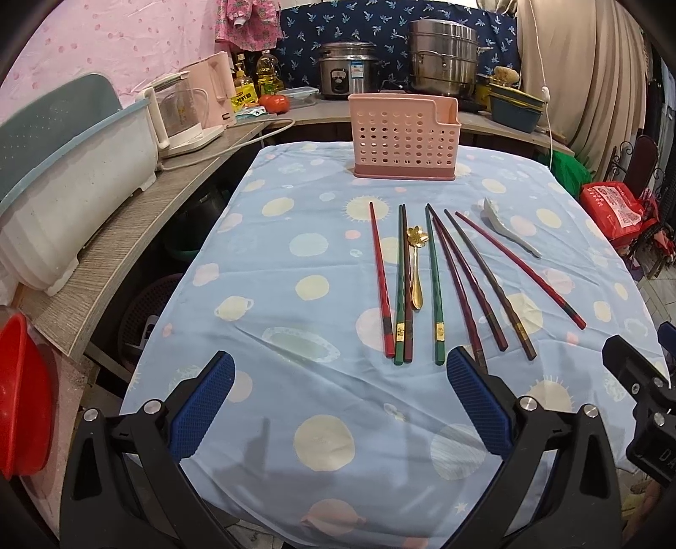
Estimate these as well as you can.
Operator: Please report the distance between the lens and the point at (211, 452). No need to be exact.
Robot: 6 inches
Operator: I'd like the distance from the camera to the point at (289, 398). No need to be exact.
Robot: 8 inches
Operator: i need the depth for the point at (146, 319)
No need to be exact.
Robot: 21 inches
